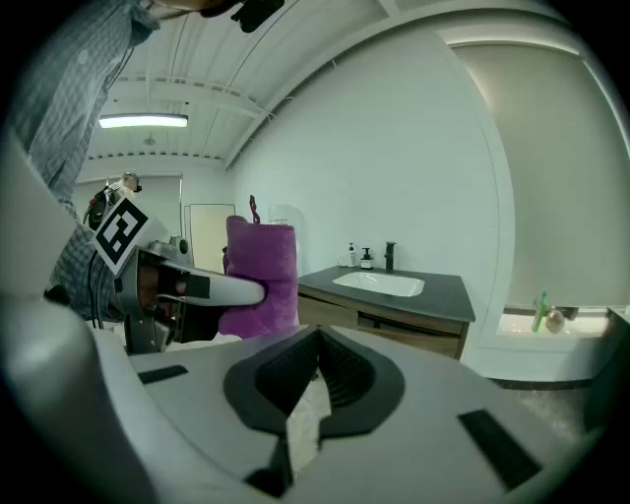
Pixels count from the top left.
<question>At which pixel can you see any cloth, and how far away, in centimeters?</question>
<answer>x=260, y=280, 15 centimeters</answer>
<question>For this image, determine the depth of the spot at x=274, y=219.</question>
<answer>approximately 142 centimeters</answer>
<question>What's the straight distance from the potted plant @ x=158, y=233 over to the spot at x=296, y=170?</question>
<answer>I can't tell, because I don't see any potted plant.</answer>
